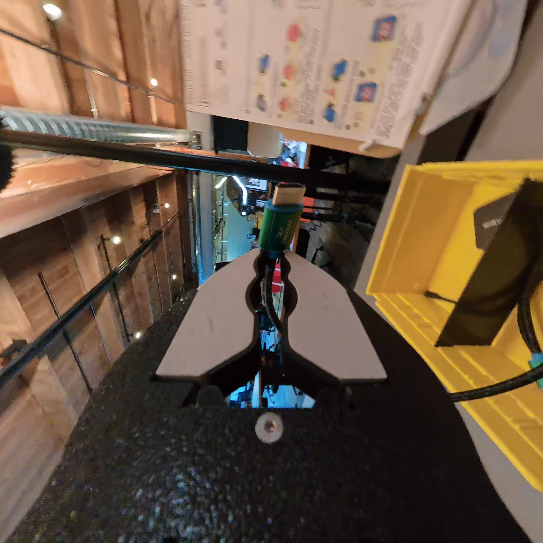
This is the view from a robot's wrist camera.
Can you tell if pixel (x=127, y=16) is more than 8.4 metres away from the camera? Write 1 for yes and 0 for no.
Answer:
0
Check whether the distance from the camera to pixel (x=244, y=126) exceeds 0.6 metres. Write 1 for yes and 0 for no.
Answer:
1
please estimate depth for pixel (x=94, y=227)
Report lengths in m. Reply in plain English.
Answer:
Approximately 3.55 metres.
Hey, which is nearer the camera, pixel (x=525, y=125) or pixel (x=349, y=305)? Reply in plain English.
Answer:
pixel (x=349, y=305)
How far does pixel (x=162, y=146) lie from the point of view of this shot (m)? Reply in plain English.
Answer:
Depth: 4.49 metres.
